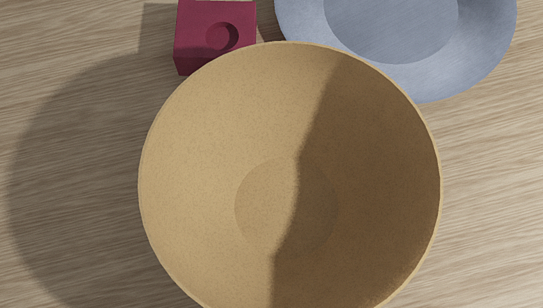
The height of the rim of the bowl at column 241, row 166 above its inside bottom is 9.3 centimeters.
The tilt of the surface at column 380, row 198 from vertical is 45 deg.
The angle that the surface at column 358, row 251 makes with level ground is 44 deg.
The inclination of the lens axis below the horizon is 70 deg.
